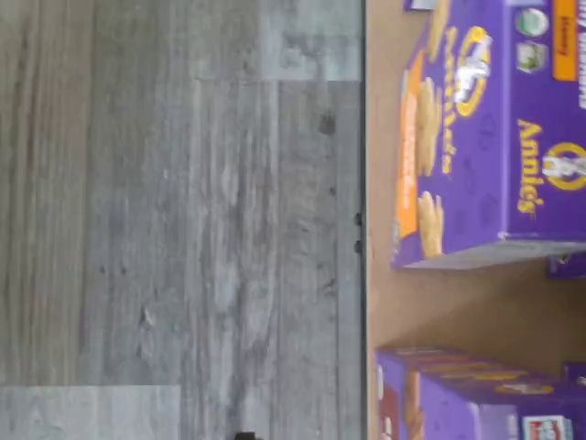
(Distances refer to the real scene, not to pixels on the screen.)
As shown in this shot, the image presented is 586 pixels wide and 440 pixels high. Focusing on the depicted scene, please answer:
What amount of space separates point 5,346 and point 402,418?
32.1cm

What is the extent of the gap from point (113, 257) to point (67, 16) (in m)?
0.207

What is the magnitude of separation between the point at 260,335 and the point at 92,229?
0.523ft

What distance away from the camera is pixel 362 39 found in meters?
0.471

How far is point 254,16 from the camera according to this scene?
47.1 centimetres

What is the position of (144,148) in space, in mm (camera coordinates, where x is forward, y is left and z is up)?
(455, 129, 67)

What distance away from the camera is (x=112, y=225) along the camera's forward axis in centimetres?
44.7

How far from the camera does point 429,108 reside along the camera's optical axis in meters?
0.281

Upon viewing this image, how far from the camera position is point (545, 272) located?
37.9 cm

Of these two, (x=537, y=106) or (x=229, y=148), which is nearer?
(x=537, y=106)

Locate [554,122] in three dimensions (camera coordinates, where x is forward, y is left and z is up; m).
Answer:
(0.184, -0.084, 0.036)

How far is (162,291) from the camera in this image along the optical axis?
441mm

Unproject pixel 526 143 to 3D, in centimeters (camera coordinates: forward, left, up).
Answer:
(18.4, -7.5, 2.9)

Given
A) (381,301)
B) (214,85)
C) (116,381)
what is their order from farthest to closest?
1. (214,85)
2. (116,381)
3. (381,301)

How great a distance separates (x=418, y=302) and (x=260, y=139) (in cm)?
18.7

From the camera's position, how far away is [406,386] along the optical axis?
270 millimetres

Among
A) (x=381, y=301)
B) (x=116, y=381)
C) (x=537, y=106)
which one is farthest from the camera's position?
(x=116, y=381)

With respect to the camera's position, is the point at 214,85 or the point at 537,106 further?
the point at 214,85

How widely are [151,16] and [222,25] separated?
60 mm

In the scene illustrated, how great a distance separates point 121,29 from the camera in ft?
1.532

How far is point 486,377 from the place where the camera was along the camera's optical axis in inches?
8.86

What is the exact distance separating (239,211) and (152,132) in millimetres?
97

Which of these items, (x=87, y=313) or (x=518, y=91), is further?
(x=87, y=313)
